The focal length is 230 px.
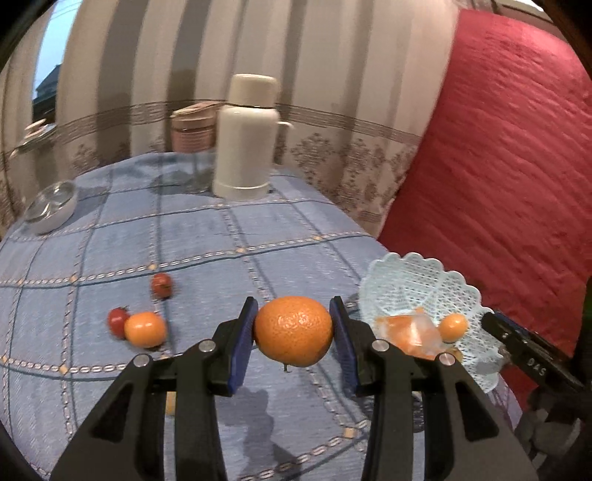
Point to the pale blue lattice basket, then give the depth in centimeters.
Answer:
[418, 274], 28.8 centimeters

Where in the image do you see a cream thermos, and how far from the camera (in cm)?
(247, 137), 36.7 cm

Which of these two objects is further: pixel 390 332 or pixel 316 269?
pixel 316 269

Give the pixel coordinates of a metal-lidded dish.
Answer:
(50, 207)

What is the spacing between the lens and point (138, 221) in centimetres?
31.5

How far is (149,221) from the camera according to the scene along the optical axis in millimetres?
321

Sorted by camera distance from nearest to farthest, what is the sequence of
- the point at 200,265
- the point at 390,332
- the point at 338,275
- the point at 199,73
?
the point at 390,332, the point at 200,265, the point at 338,275, the point at 199,73

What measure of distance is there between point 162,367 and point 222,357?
25mm

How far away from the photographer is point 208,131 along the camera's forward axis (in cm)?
36.0

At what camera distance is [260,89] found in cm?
32.9

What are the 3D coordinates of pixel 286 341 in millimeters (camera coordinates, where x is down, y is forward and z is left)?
(43, 95, 3)

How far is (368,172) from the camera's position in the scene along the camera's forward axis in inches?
32.39

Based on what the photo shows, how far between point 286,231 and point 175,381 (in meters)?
0.316

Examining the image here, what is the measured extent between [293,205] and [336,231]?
0.105m

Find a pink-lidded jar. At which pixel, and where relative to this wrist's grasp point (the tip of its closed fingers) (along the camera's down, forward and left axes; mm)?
[193, 126], offset (-242, 205, 175)

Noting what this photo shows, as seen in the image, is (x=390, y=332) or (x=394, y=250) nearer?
(x=390, y=332)

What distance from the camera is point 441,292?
0.909 feet

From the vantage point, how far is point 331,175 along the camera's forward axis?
825mm

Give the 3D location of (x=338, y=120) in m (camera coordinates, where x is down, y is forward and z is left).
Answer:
(-0.430, 0.698, -0.158)

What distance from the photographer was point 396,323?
0.659ft

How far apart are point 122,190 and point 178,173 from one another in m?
0.140
